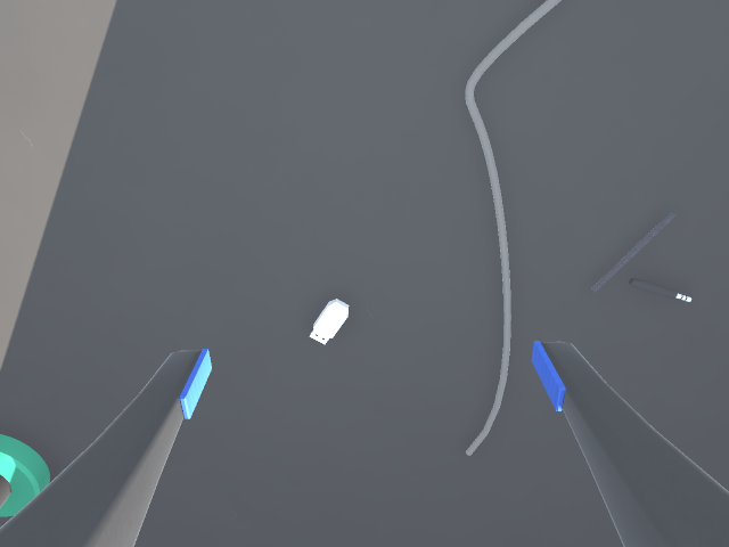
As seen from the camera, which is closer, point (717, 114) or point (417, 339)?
point (717, 114)

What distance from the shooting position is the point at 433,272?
1.265 feet

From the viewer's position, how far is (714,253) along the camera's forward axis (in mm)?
373

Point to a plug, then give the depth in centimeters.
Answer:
[329, 320], 39.7 centimeters

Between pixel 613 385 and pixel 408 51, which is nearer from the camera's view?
pixel 408 51

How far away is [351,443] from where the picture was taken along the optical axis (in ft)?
1.53

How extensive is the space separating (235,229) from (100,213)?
0.10 m

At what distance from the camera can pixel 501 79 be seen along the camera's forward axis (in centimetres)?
32.3

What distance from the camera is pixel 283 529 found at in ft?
1.70

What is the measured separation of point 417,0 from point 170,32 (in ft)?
0.49

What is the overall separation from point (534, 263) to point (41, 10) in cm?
36.0

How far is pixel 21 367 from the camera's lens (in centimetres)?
43.5

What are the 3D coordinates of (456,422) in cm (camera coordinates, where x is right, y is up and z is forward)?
(8.0, -12.9, 45.1)

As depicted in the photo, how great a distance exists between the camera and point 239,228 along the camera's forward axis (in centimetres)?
37.3

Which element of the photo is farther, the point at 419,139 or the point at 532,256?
the point at 532,256

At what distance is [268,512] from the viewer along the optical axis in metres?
0.51

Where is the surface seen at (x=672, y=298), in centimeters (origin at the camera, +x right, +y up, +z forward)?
(22.8, -1.8, 38.3)

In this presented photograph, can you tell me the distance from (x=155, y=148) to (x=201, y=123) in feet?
0.12
